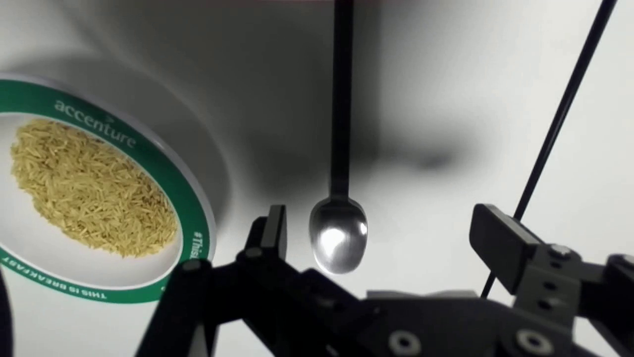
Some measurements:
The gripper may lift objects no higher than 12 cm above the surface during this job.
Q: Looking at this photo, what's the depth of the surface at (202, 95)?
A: 20.1 cm
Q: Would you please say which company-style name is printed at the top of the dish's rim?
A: The word "accenture" is printed on the rim in pale letters.
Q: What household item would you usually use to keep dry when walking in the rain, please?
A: An umbrella
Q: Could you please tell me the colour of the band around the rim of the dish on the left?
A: Green
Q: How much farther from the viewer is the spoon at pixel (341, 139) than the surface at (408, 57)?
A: 2.9 cm
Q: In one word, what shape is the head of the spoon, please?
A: Oval
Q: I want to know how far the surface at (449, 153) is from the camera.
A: 21.2 cm
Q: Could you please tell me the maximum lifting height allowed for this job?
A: The maximum lifting height is 12 cm.
